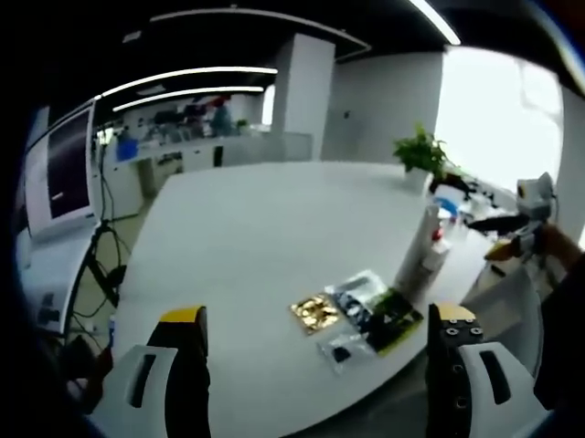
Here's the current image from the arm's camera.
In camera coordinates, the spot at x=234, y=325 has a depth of 25.0 cm.
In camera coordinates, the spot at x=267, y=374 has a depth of 19.1 cm.
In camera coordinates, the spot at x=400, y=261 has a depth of 42.3 cm.
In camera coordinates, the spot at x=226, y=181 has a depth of 80.3 cm.
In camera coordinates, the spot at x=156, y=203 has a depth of 56.4 cm.
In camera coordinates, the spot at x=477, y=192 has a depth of 107.3 cm.
